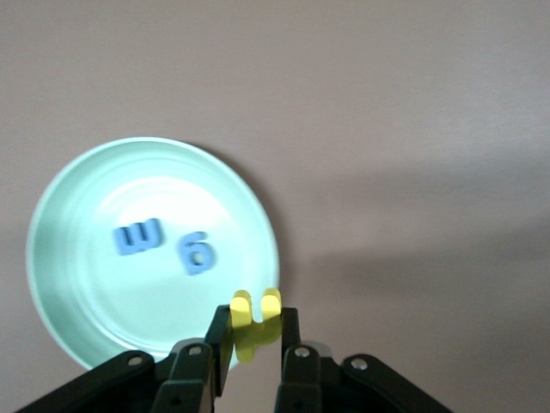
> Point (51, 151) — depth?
roughly 28.4 cm
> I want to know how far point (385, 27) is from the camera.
roughly 25.3 cm
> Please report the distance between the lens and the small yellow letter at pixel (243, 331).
roughly 15.2 cm
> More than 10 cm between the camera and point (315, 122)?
yes
